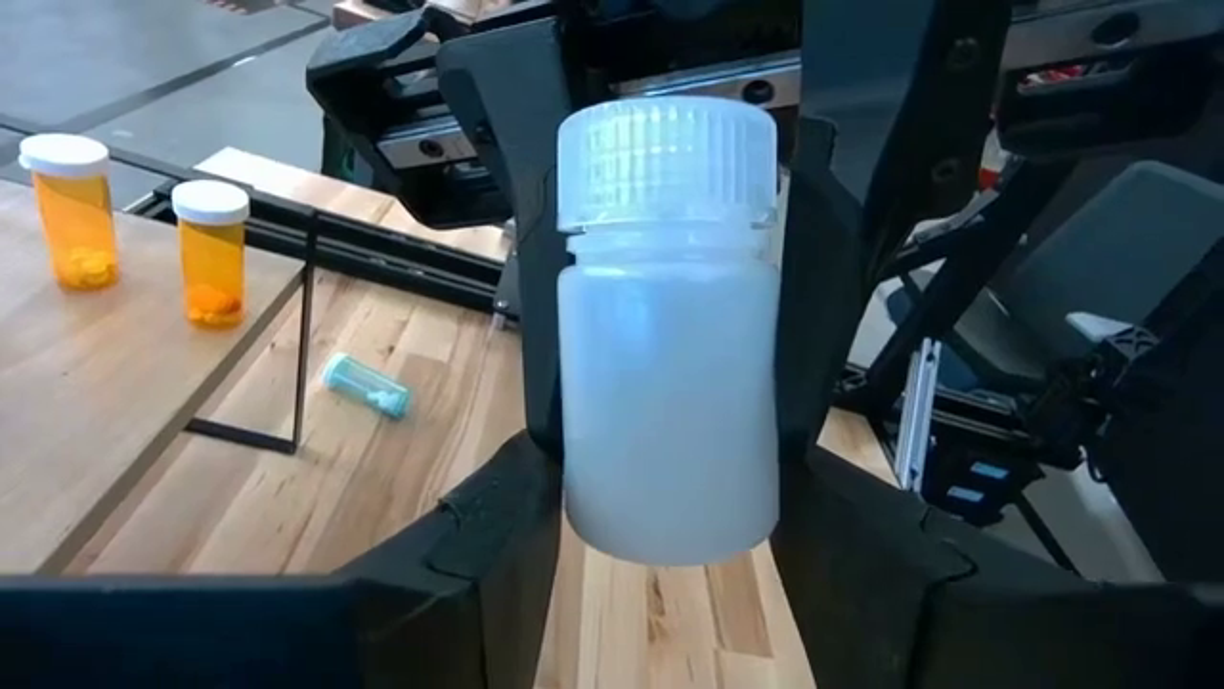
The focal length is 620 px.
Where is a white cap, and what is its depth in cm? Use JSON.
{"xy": [664, 159], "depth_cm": 8.2}
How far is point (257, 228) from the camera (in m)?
0.574
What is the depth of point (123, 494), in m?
0.213
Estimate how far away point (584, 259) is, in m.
0.088
